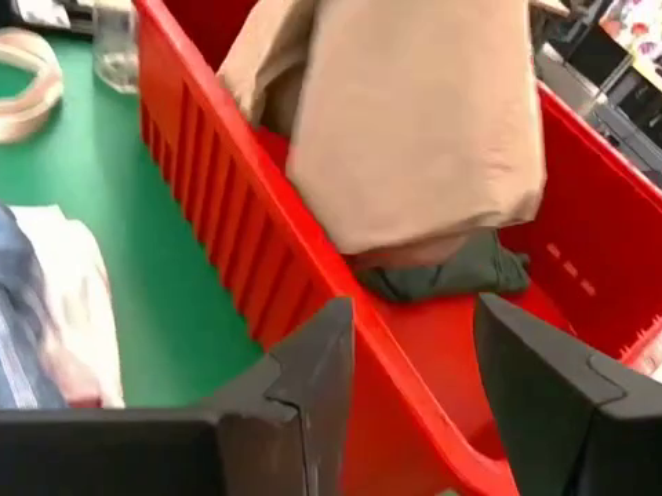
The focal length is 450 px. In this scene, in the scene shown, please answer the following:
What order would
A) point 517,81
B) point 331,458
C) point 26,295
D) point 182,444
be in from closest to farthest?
point 182,444 → point 331,458 → point 517,81 → point 26,295

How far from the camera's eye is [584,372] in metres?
0.066

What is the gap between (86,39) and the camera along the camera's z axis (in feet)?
2.123

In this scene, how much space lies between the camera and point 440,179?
262 mm

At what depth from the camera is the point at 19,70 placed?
561 millimetres

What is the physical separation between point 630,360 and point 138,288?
1.398 ft

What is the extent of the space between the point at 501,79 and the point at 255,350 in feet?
1.072

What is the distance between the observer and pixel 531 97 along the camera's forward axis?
9.62 inches

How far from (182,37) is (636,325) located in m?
0.573

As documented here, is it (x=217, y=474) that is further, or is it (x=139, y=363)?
(x=139, y=363)

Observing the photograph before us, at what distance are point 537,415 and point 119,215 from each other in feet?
1.600

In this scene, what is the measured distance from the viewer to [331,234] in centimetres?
29.9

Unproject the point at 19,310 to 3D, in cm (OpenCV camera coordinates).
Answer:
(-20.0, 4.1, 30.0)

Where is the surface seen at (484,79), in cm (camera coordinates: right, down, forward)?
(8.6, -9.4, 24.1)

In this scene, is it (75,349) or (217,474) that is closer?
(217,474)

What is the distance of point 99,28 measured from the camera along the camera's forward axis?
1.900 ft

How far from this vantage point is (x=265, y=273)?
0.372 meters
